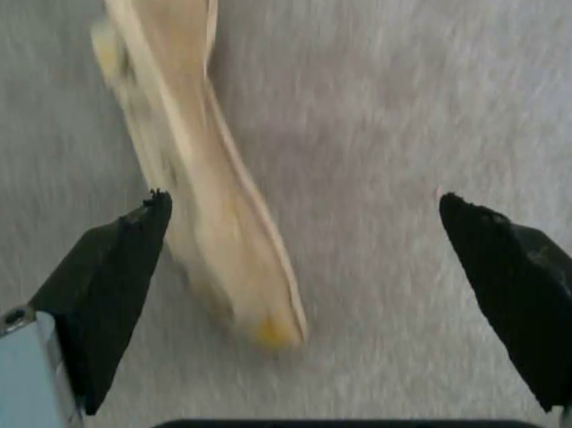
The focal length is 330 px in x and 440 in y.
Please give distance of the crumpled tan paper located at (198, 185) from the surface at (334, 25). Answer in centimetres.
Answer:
Somewhere around 16.4 centimeters.
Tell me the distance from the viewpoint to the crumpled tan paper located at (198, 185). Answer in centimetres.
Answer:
That's 16.7 centimeters.
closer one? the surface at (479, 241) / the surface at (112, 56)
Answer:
The surface at (479, 241).
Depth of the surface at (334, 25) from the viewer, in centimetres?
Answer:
26.3 centimeters.
